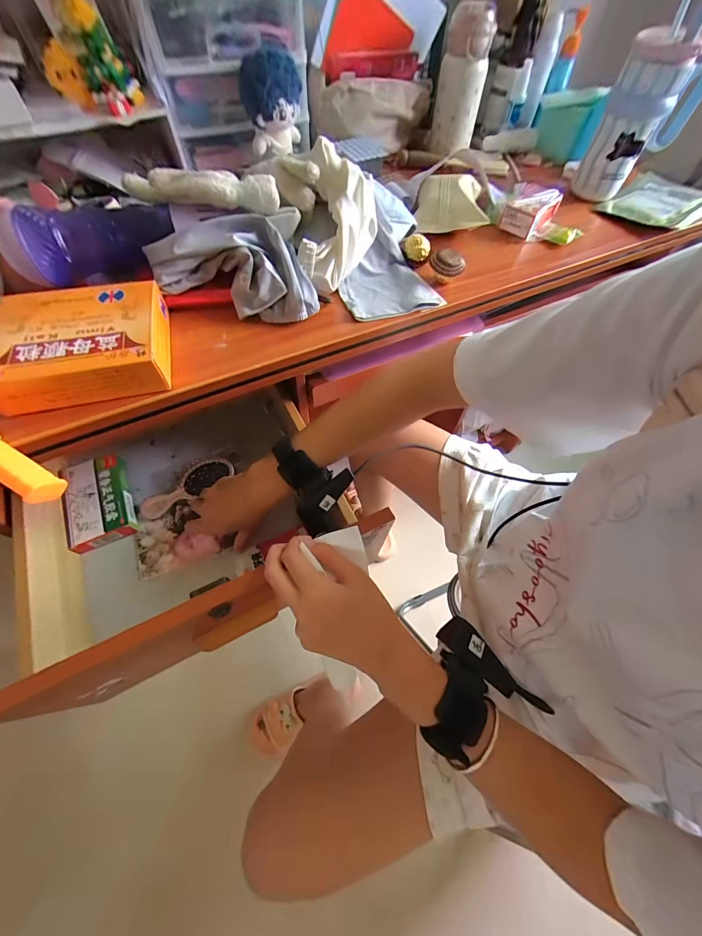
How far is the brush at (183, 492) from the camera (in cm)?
48.9
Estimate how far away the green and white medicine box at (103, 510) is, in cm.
47.3
